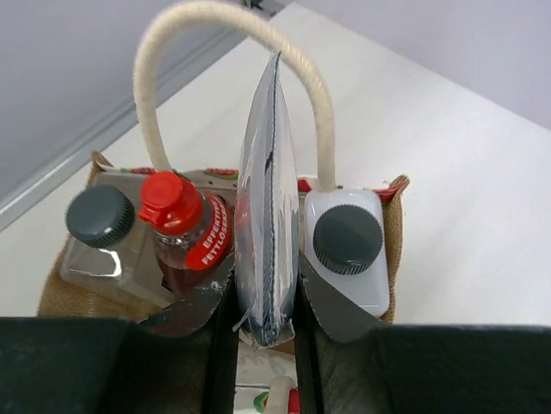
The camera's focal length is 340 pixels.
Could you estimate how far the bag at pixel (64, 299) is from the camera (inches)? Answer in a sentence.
The distance between the lens and the bag at pixel (64, 299) is 7.9 inches.
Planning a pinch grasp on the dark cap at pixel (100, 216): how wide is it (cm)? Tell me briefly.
The dark cap at pixel (100, 216) is roughly 3.4 centimetres across.
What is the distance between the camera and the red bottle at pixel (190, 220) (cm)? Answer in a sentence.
The camera is separated from the red bottle at pixel (190, 220) by 17.2 centimetres.
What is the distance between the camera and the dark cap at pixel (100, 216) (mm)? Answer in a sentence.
The range from the camera to the dark cap at pixel (100, 216) is 185 millimetres.
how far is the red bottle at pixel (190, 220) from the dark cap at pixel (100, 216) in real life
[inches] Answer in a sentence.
The red bottle at pixel (190, 220) lies at a distance from the dark cap at pixel (100, 216) of about 2.2 inches.
